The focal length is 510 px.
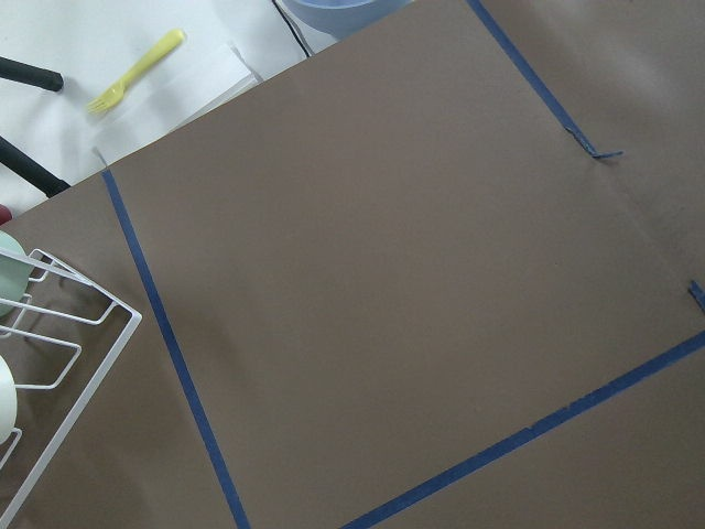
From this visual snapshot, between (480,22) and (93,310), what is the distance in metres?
0.454

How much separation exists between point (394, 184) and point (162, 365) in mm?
259

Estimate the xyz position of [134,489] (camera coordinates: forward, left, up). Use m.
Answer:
(0.422, 0.180, -0.183)

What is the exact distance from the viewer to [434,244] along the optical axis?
1.443 feet

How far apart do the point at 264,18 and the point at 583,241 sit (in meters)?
0.484

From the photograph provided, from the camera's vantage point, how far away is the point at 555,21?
1.578 ft

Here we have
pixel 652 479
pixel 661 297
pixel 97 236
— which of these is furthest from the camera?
pixel 97 236

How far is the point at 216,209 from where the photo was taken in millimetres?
481

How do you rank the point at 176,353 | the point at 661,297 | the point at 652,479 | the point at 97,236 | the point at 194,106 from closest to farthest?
the point at 652,479 → the point at 661,297 → the point at 176,353 → the point at 97,236 → the point at 194,106

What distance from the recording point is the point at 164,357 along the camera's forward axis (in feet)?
1.473

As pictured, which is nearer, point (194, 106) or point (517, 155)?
point (517, 155)

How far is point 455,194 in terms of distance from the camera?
0.449 metres

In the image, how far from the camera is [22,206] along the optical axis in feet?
2.069

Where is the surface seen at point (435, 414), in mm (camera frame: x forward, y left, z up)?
(403, -65, -116)

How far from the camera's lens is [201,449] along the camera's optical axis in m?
0.423

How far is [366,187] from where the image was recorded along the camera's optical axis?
46.3 cm

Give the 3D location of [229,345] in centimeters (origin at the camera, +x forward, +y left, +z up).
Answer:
(44.3, 10.7, -6.7)

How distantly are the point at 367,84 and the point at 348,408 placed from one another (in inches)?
11.83

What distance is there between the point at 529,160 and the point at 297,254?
0.718ft

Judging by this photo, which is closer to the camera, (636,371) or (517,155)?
(636,371)

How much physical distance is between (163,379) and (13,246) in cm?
16.1

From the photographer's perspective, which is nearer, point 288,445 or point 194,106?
point 288,445

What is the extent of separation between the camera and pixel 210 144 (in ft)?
1.641
